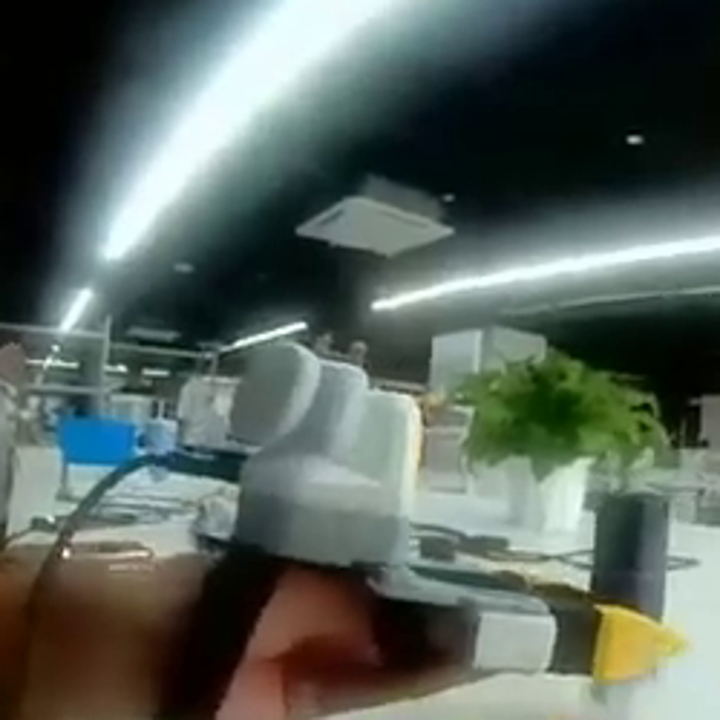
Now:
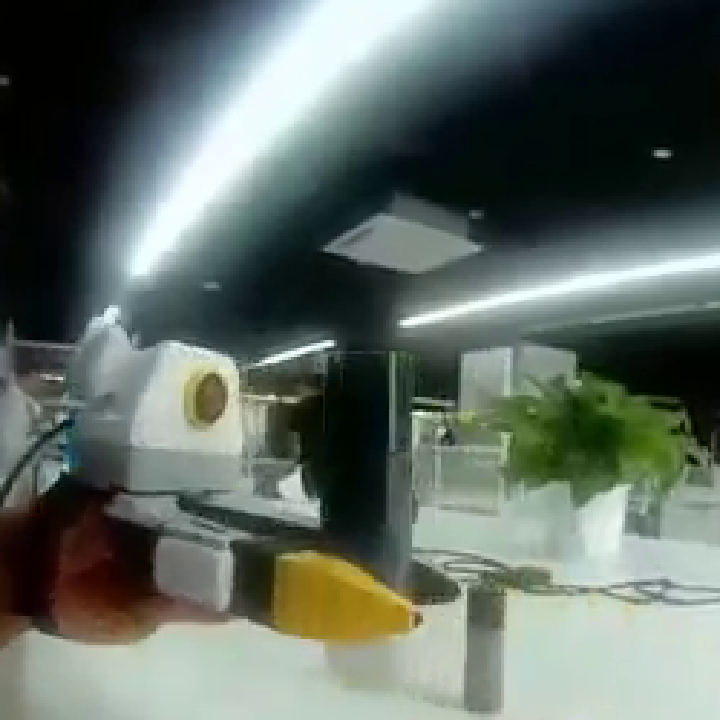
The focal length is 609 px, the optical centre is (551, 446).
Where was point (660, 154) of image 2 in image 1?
[633, 140]
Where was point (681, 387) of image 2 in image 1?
[646, 368]
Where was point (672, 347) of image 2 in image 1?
[642, 333]
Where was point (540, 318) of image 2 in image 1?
[511, 302]
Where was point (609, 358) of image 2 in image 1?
[578, 341]
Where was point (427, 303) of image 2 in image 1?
[399, 286]
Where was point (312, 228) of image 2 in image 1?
[286, 211]
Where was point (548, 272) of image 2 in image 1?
[520, 257]
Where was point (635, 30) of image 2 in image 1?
[610, 19]
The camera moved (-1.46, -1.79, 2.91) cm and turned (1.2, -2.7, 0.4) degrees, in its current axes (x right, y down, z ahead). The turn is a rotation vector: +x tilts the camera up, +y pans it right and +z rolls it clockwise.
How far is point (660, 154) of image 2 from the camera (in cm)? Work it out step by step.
In image 1: (633, 140)
Lens distortion: too large to triangulate
Estimated depth ≈ 312.1 cm
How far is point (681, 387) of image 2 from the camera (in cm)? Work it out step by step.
In image 1: (646, 368)
Lens distortion: small
With the camera's turn undone = (646, 368) rotated by (-1.2, 2.7, -0.4) degrees = (675, 380)
Disparity in y = 380 - 387 = -7 px, too small to triangulate
Estimated depth ≈ 547.9 cm
